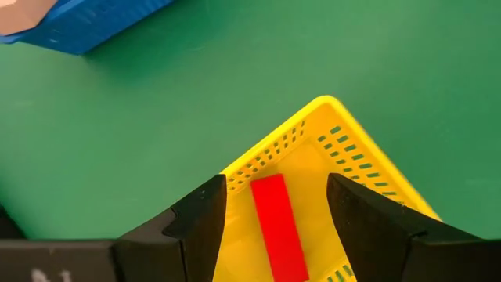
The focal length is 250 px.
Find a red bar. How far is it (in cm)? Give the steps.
Pixel: (275, 226)
Opposite edges: (262, 234), (295, 226)
Span in the image = sqrt((295 - 262)**2 + (234 - 226)**2) = 34 px
Physical span ~ 2.3 cm
Depth = focal length * physical span / span in the image = 250 * 2.3 / 34 = 16.9 cm
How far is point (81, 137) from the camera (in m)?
0.21
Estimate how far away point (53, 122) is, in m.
0.21
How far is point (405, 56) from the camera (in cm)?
19.9
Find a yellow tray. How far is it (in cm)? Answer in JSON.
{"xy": [353, 157], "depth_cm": 16.2}
